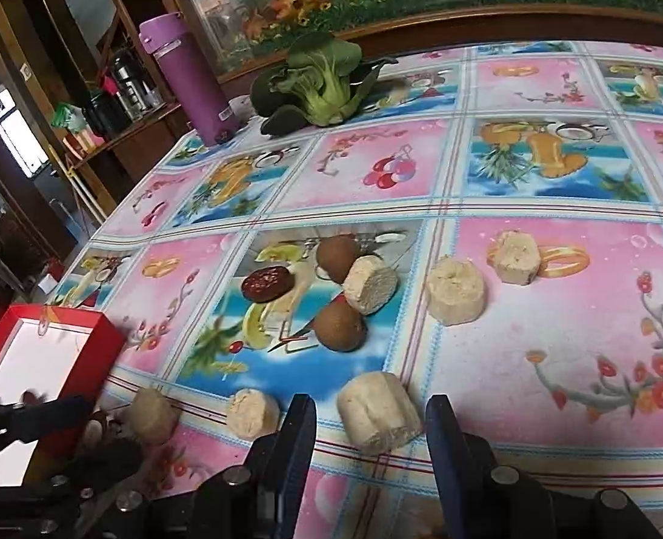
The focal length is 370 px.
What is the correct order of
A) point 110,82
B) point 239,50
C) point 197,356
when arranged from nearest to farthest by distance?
point 197,356
point 239,50
point 110,82

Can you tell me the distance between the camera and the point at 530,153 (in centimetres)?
23.2

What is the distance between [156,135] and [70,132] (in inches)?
27.61

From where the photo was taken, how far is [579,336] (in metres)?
0.131

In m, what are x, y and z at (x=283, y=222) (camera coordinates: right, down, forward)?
(-0.035, -0.034, 0.270)

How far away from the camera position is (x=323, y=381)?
0.165 meters

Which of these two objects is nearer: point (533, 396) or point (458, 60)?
point (533, 396)

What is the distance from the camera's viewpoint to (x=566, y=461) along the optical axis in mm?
100

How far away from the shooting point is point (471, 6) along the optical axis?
0.900 meters

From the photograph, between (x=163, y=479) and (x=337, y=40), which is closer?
(x=163, y=479)

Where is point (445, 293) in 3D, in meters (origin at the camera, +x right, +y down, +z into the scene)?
(0.049, 0.010, 0.155)

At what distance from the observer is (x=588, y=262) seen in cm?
15.3

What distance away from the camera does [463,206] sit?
21.3 centimetres

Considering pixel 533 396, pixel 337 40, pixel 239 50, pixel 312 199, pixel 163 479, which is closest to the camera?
pixel 533 396

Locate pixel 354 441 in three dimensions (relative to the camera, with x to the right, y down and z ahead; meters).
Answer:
(0.008, 0.062, 0.125)

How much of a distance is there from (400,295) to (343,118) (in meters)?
0.257

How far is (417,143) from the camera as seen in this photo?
289 mm

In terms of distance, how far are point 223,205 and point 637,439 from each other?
1.131ft

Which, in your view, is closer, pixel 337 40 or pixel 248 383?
pixel 248 383

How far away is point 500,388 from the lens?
131 millimetres

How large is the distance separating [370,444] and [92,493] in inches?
4.64

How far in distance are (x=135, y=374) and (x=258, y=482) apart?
0.189 m

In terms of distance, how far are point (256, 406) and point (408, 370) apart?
6.7 cm
